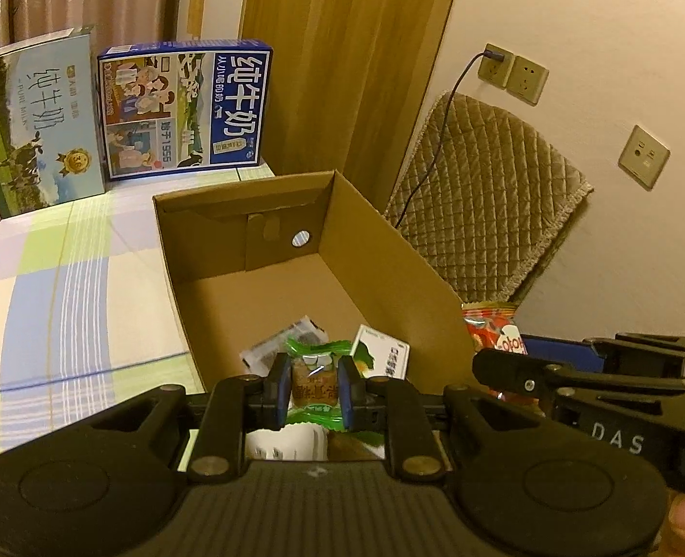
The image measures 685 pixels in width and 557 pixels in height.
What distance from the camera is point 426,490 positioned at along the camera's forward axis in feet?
0.18

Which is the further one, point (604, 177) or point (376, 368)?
point (604, 177)

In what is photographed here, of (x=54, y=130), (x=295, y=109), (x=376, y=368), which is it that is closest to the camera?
(x=376, y=368)

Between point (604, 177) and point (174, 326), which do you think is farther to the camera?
point (604, 177)

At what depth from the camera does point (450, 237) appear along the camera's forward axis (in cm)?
79.3

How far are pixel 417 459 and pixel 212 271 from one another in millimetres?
387

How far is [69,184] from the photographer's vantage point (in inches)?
16.93

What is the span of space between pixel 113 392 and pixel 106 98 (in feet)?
1.39

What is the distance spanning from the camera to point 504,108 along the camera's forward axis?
26.15 inches

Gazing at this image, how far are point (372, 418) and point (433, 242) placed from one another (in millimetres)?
780

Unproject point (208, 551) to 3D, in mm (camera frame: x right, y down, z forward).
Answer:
(-18, 39, 38)

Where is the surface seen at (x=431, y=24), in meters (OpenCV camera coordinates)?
(0.223, -0.598, 0.683)

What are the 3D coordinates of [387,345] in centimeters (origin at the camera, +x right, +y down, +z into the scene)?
(4.4, 6.5, 34.6)

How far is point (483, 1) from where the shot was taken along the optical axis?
0.59 meters

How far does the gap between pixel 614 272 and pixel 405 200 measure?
52.4cm

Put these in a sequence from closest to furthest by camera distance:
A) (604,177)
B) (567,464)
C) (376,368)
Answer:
1. (567,464)
2. (376,368)
3. (604,177)

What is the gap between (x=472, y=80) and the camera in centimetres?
70.7

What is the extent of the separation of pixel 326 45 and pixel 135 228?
1.657ft

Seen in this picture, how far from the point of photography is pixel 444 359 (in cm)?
32.2

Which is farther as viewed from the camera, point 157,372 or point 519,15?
point 519,15

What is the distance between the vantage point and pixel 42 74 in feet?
0.96

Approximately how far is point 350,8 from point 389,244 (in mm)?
548

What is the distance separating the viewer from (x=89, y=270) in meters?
0.38
